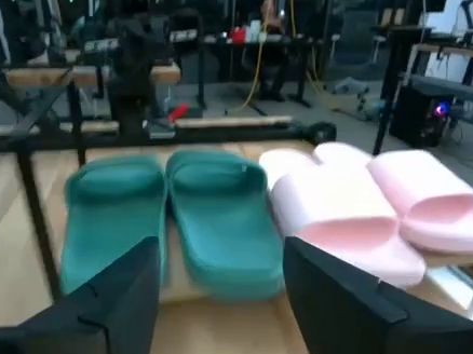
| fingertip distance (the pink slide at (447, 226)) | 31 centimetres. |
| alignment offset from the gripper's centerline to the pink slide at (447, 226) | Right 22 centimetres, then down 9 centimetres. |
